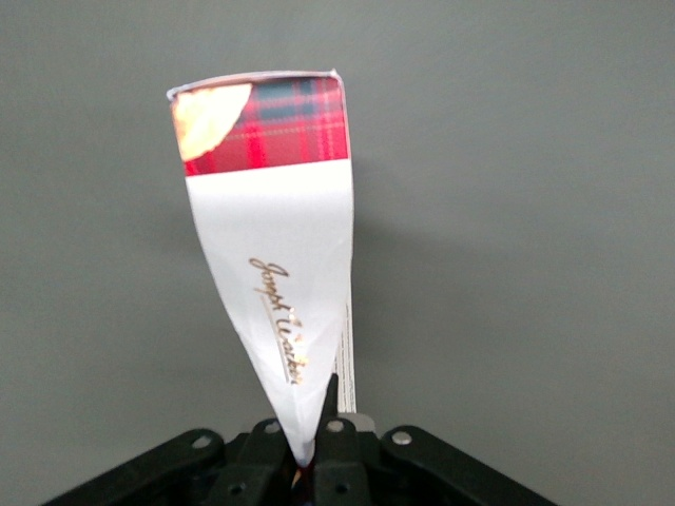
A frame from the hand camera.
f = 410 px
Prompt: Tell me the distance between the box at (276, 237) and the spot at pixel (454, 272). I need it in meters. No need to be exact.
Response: around 0.20 m

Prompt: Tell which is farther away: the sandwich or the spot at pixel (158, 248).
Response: sandwich not visible

